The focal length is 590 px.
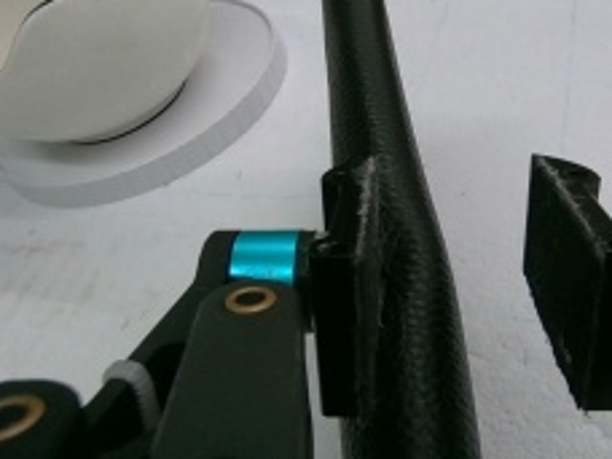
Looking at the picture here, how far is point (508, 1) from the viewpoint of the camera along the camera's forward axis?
311mm

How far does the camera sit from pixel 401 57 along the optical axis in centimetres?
30.7

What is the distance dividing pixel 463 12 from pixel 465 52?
0.130ft

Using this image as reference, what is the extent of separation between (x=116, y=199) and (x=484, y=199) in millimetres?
177

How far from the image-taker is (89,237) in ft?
0.951

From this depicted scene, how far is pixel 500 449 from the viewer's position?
6.38 inches

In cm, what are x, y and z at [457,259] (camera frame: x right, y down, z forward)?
(5.6, 1.1, 21.1)

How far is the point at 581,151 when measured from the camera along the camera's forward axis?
22.4 cm

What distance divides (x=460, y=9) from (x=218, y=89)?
5.53 inches

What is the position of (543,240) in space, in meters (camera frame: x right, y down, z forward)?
(0.043, 0.002, 0.101)

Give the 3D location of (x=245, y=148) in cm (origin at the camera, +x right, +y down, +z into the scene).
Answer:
(-2.8, -4.0, 29.7)

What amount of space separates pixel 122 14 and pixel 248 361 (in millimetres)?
224

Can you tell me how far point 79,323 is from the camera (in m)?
0.254

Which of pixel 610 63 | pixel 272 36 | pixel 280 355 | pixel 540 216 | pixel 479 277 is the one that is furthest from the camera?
pixel 272 36

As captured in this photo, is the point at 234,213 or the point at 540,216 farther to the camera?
the point at 234,213

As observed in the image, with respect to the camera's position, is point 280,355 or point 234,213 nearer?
point 280,355

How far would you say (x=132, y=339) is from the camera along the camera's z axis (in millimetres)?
239

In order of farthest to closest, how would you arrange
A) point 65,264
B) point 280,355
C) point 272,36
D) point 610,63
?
point 272,36 > point 65,264 > point 610,63 > point 280,355

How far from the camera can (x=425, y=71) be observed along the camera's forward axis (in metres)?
0.292

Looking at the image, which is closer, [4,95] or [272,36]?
[4,95]

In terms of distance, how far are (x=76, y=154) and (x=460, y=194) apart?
195 millimetres

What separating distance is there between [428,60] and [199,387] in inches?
10.49

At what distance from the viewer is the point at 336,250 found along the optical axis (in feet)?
0.267
